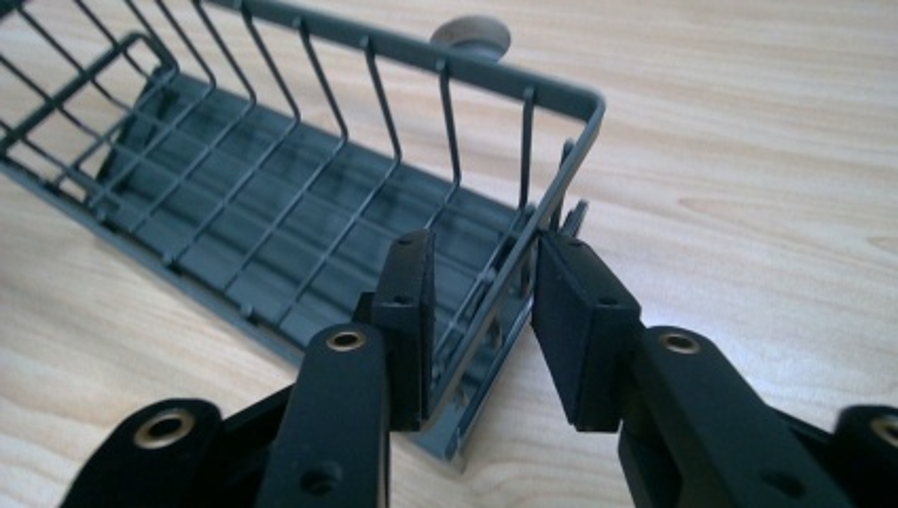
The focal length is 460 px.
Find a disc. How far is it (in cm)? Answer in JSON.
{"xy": [473, 39], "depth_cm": 29.1}
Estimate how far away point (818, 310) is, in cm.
18.3
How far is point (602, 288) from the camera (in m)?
0.078
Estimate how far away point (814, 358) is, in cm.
17.5
